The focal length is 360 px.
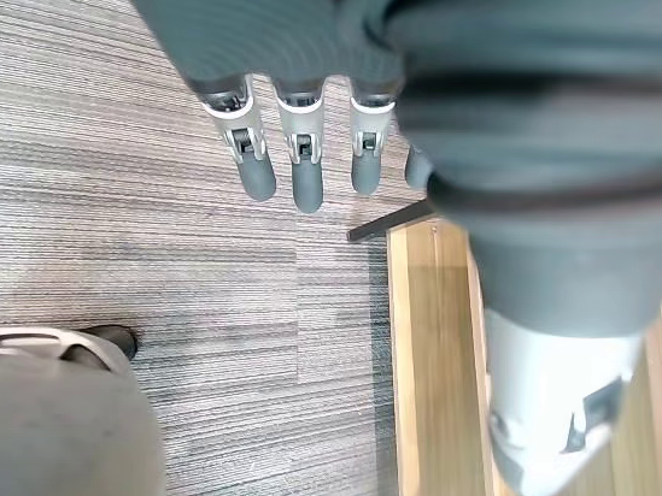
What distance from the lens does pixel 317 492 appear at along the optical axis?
578mm

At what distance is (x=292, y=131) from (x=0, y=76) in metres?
0.537

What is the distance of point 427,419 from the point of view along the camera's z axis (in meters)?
0.544

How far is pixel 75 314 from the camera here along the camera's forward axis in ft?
1.539

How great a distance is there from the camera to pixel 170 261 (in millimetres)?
524

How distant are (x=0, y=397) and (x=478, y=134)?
0.159m

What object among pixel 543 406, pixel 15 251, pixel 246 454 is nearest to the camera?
pixel 543 406

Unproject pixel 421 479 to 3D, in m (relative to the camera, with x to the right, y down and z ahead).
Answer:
(0.133, 0.341, 0.536)

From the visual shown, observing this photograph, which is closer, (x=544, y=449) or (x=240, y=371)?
(x=544, y=449)

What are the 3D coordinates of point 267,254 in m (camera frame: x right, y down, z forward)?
(-0.103, 0.010, 0.587)

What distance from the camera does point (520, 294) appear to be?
0.062 m

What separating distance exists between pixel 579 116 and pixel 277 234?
0.566 m

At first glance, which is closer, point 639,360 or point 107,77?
point 639,360

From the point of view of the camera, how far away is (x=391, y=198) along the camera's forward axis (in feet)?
2.330

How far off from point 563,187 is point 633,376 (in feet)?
1.242

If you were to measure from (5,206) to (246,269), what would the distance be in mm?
306

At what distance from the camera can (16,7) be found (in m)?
0.475

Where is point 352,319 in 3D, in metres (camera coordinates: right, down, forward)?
(0.039, 0.126, 0.643)

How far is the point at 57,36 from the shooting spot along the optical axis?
19.32 inches

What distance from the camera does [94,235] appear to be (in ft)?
1.598

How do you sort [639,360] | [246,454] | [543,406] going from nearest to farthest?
[543,406], [639,360], [246,454]

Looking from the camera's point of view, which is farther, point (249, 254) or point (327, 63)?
point (249, 254)
